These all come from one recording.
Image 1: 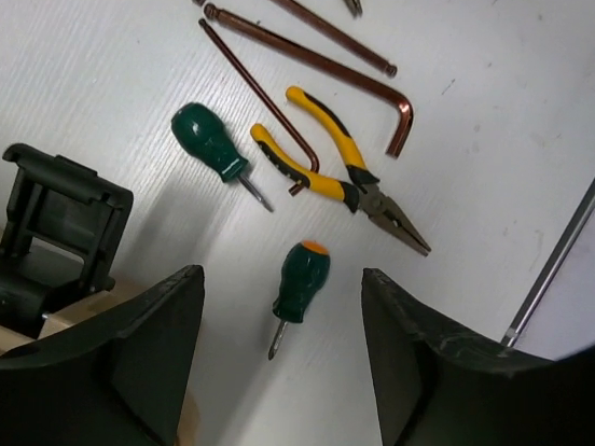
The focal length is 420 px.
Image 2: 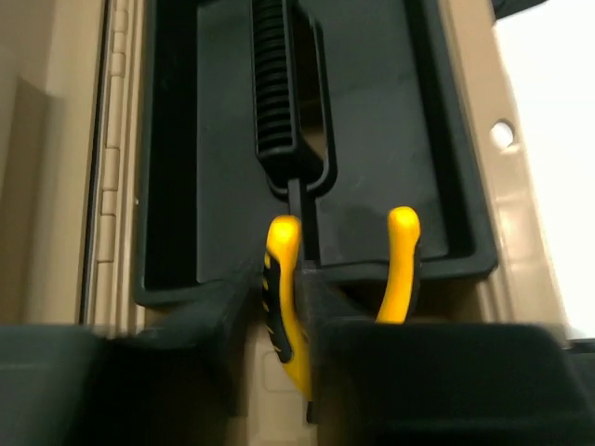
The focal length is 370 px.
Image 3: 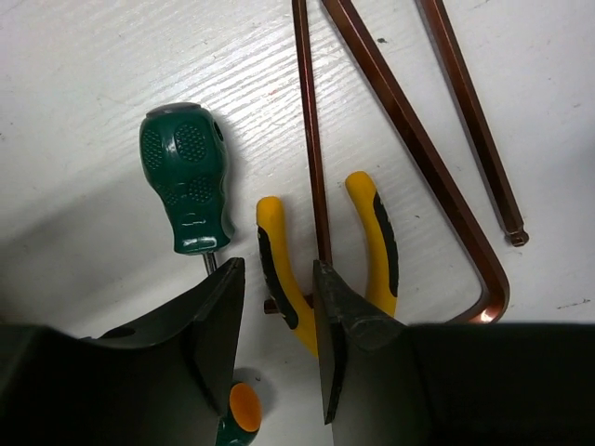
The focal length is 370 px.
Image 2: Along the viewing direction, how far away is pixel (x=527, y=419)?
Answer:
2.9 centimeters
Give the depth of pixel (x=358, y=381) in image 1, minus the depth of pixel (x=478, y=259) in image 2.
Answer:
17.6 centimeters
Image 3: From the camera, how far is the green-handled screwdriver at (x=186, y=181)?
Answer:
14.0 centimeters
